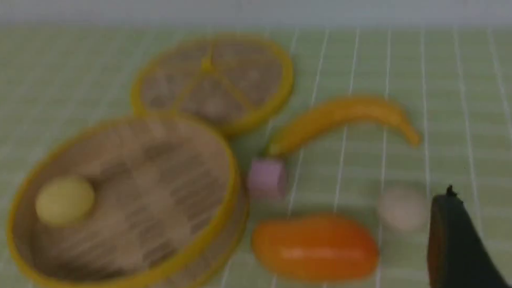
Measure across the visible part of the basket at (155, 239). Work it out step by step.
Real size ~ 22.6 cm
Opposite edges: (12, 205), (247, 205)
Size in the image = 247 - 12 = 235 px
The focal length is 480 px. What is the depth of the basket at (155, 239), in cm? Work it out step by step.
Distance from the camera = focal length * real size / size in the image = 480 * 22.6 / 235 = 46.2 cm
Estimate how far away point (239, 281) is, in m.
0.459
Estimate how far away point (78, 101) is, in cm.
65.2
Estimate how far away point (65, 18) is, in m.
0.813
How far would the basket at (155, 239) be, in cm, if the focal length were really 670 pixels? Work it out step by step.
Distance from the camera = focal length * real size / size in the image = 670 * 22.6 / 235 = 64.4 cm
